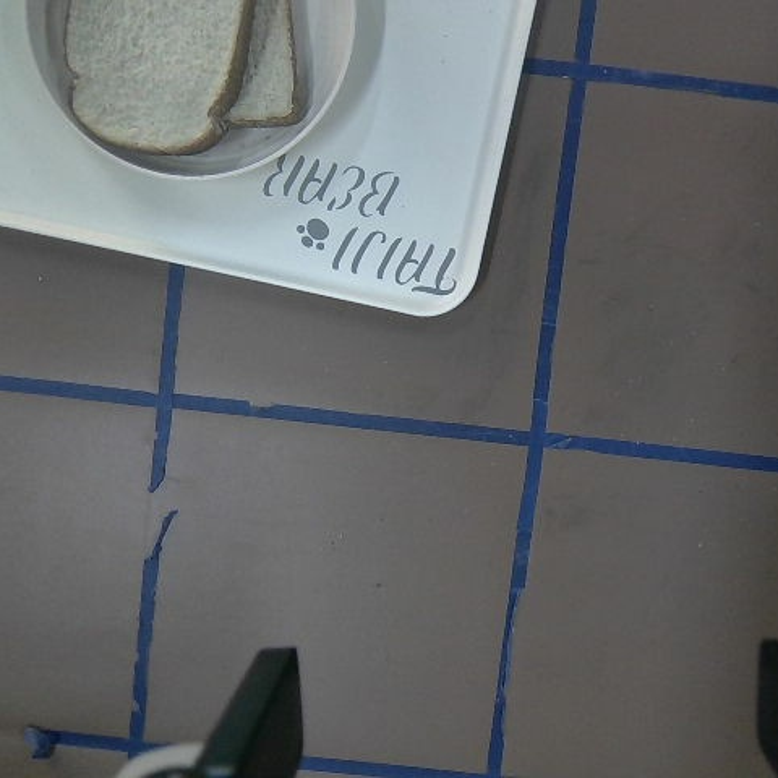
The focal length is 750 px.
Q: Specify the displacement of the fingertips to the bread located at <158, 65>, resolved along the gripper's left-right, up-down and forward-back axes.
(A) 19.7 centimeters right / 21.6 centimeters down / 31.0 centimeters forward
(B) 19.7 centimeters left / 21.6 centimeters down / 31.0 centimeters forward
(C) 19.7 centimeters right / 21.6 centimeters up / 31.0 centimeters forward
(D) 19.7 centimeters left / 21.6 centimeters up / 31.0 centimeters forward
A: D
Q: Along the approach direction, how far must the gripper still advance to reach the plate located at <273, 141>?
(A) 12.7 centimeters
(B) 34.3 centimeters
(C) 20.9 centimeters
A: B
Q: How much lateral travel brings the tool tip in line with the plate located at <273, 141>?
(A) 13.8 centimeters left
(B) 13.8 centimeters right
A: A
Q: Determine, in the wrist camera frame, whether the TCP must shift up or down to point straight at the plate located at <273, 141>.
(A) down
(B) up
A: B
